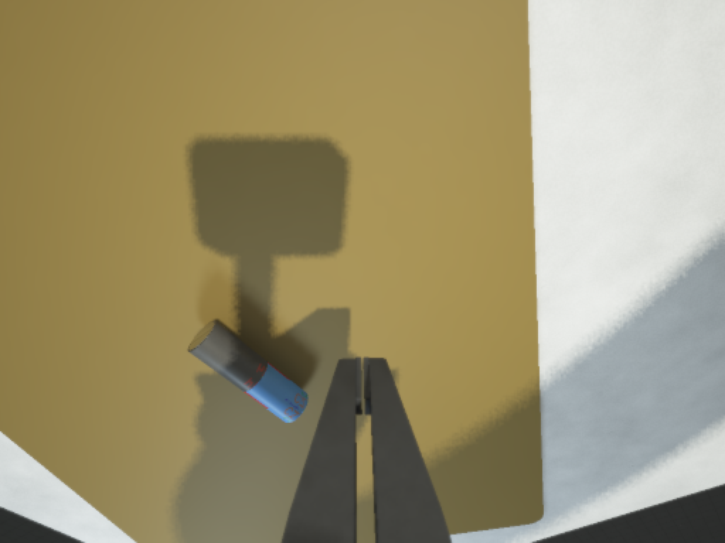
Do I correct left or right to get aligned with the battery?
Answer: Left.
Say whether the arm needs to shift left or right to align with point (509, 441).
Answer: Right!
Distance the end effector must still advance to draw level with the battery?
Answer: Still 4.8 centimetres.
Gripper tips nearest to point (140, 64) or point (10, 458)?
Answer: Point (140, 64), it's closer.
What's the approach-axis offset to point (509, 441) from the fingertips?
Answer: 6.3 centimetres from the fingertips.
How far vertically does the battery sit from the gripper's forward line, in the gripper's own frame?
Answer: 5.2 centimetres down relative to the gripper axis.
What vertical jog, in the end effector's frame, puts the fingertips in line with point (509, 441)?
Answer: Offset is 13.2 centimetres down.
